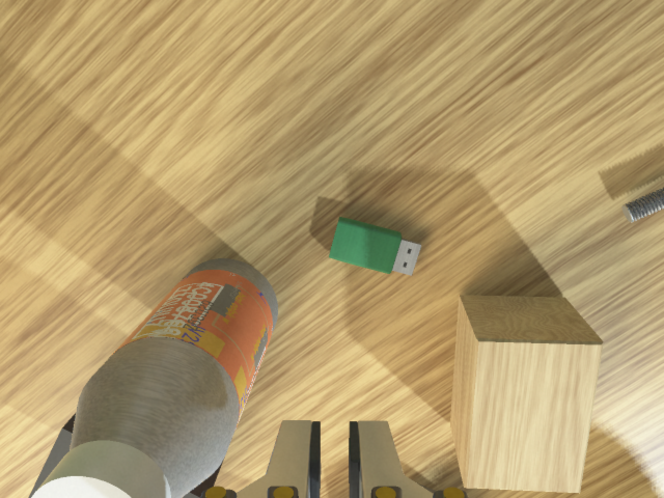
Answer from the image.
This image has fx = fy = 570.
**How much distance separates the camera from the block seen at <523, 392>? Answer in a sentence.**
The depth is 21.0 centimetres.

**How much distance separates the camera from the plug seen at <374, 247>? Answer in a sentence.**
The depth is 23.5 centimetres.

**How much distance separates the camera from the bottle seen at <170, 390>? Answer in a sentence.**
The depth is 15.6 centimetres.

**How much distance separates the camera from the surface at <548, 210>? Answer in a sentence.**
The depth is 23.3 centimetres.

